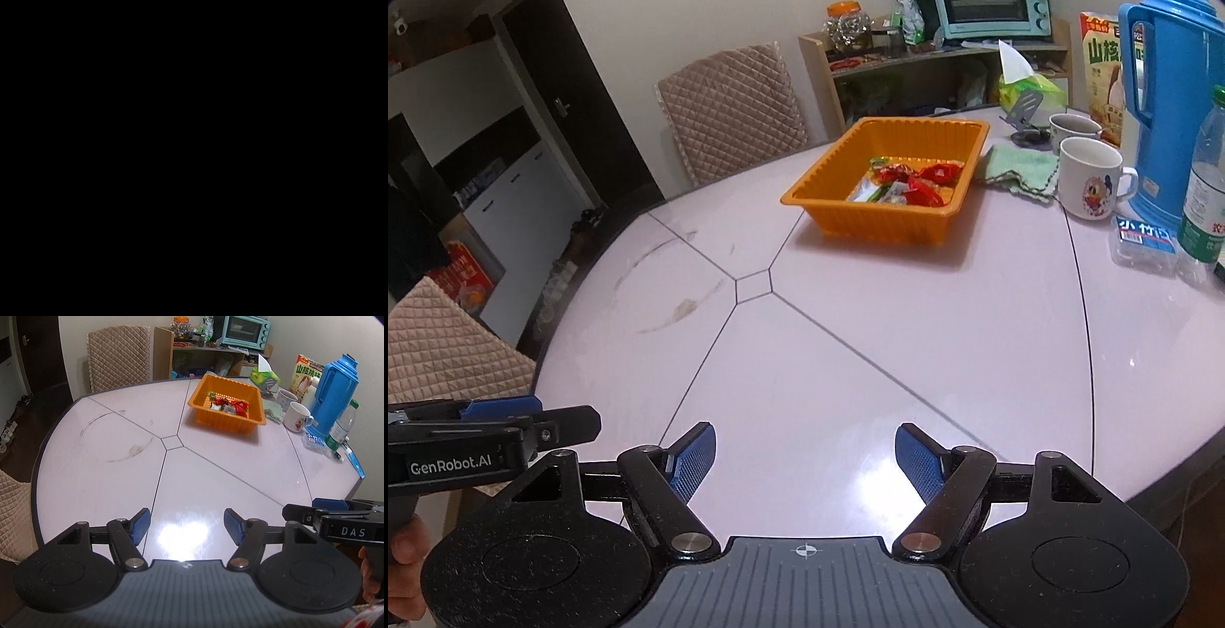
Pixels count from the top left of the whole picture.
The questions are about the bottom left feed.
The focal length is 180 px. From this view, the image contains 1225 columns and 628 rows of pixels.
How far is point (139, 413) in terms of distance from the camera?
1.691 feet

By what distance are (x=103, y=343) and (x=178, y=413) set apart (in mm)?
882

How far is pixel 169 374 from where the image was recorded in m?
1.07

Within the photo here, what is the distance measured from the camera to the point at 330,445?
46.0 centimetres

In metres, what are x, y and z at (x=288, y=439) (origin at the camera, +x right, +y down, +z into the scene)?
(0.332, -0.092, 0.516)

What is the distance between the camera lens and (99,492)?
1.100 feet

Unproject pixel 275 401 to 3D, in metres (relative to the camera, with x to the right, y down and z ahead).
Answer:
(0.380, -0.283, 0.669)

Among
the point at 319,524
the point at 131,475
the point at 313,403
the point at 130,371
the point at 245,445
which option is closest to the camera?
the point at 319,524

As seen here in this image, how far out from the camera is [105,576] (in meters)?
0.05

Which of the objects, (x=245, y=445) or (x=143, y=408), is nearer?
(x=245, y=445)

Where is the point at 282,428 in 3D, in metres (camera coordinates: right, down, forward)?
(0.332, -0.138, 0.554)

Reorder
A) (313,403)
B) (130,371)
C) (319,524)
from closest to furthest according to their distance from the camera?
(319,524) < (313,403) < (130,371)

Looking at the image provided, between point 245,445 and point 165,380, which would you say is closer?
point 245,445

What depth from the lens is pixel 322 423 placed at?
0.51 m

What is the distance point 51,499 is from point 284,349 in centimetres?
165.3

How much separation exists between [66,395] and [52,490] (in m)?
2.41

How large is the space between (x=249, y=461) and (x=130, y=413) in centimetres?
37.0

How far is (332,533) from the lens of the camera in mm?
109

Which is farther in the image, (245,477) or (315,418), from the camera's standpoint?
(315,418)

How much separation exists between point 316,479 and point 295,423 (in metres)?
0.21

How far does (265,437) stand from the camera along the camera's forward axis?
504 mm

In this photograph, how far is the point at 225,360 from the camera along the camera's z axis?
1.28 m
